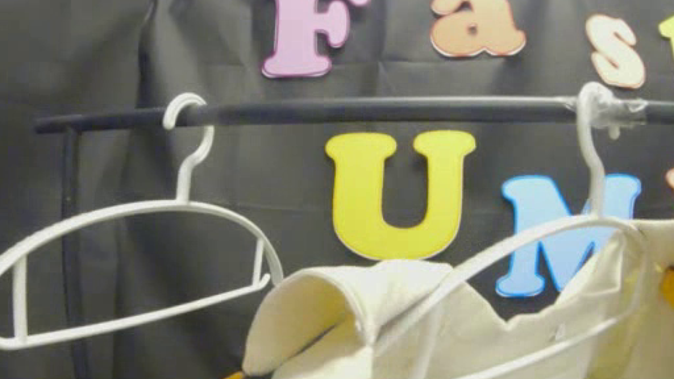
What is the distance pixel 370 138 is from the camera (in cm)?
95.2

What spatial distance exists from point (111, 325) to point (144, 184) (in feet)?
2.53

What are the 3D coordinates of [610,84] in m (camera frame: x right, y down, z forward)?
(0.693, -0.271, 0.854)

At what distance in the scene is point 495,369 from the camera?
21.3 centimetres

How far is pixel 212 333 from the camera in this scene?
0.89 metres

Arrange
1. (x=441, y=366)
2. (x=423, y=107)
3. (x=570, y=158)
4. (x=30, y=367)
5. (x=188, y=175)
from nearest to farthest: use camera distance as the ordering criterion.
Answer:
1. (x=441, y=366)
2. (x=423, y=107)
3. (x=188, y=175)
4. (x=30, y=367)
5. (x=570, y=158)

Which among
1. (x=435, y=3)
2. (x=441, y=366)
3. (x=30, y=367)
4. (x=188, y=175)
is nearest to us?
(x=441, y=366)

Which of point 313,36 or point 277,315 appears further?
point 313,36

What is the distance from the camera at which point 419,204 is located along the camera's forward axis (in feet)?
2.99

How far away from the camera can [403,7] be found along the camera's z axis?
1035mm

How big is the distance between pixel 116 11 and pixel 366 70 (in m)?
0.73

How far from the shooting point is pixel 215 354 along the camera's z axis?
0.88 metres

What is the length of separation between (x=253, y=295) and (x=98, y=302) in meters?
0.38

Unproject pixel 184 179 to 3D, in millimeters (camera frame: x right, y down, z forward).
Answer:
(-121, -8, 320)

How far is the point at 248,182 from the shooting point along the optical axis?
0.97 metres

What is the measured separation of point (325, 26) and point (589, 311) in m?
1.03

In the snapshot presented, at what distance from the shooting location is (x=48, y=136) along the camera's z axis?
2.491 feet

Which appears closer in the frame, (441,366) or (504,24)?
(441,366)

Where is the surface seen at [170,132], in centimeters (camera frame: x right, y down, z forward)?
(-41.1, -16.1, 97.5)

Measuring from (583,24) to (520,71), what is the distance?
0.881ft

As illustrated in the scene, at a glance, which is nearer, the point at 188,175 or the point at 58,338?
the point at 58,338

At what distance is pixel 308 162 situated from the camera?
0.96 metres

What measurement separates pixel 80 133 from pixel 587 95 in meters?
0.44
